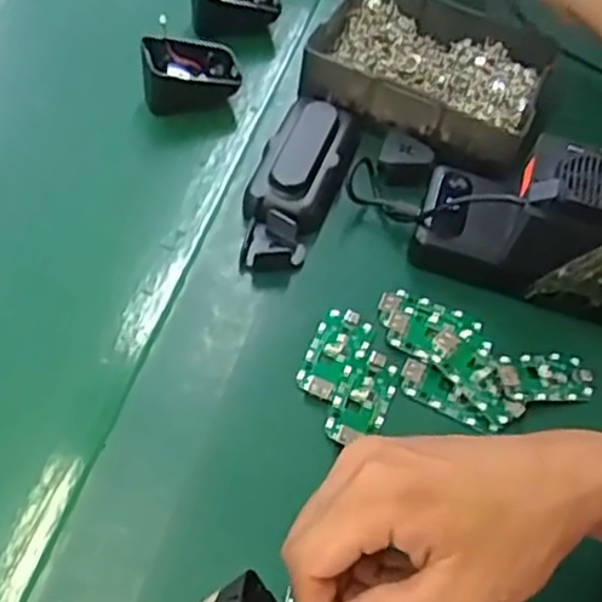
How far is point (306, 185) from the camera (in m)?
0.490
